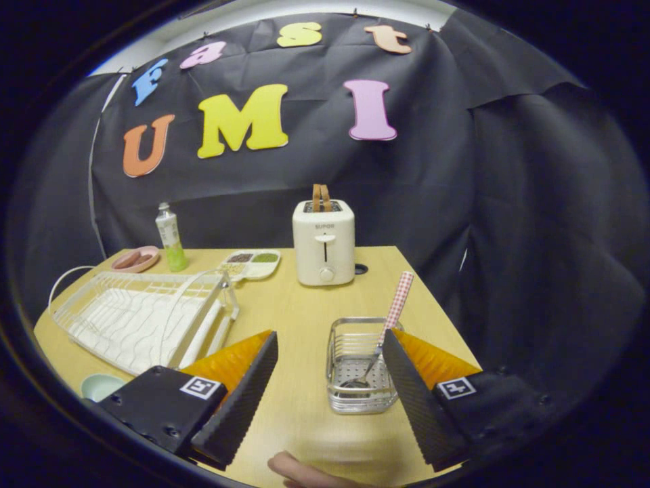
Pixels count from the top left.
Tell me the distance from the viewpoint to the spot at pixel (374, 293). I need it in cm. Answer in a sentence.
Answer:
Along the camera's viewing axis, the spot at pixel (374, 293) is 42.4 cm out.
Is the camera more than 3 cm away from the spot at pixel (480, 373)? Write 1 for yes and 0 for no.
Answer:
1
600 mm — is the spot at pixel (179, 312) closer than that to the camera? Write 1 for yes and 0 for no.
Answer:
1
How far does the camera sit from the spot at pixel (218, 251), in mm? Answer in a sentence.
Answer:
In this image, the depth of the spot at pixel (218, 251) is roughly 691 mm.
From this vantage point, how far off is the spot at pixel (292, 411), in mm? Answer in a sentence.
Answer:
The z-distance from the camera to the spot at pixel (292, 411) is 167 mm.
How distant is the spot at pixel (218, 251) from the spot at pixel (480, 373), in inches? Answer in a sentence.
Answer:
Measured point to point, the spot at pixel (480, 373) and the spot at pixel (218, 251) are 30.3 in apart.
